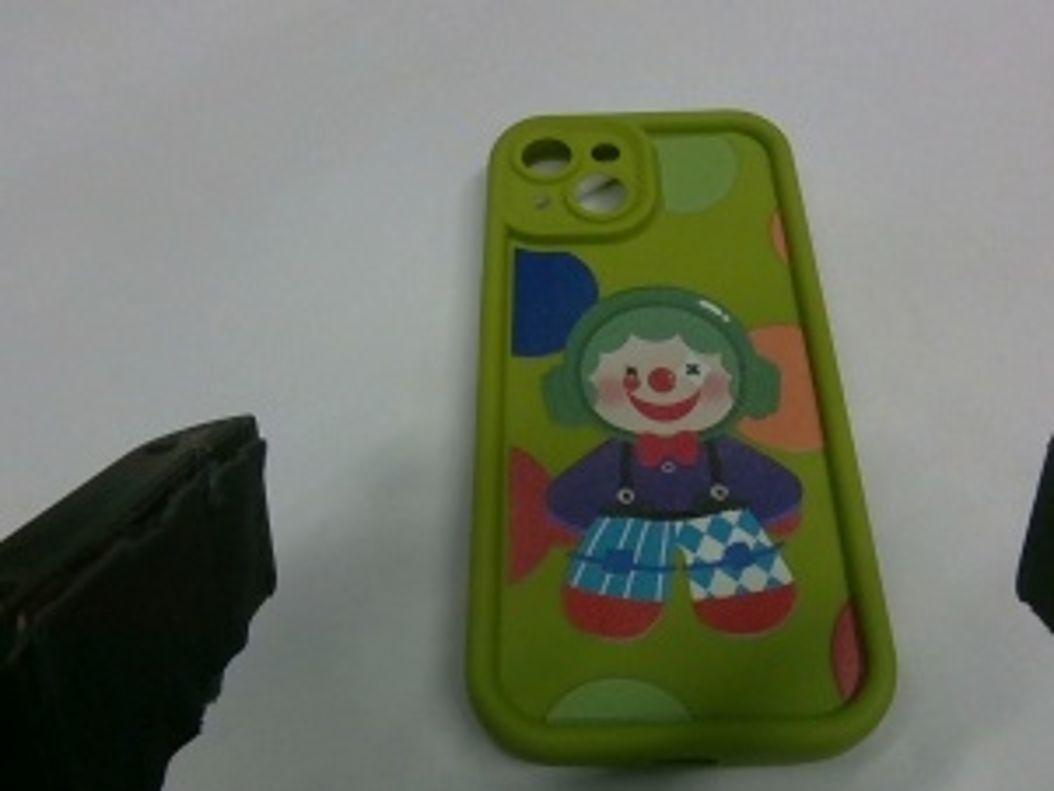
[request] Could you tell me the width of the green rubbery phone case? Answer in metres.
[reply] Roughly 0.074 meters.
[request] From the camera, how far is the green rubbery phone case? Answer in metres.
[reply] 0.135 meters or so.
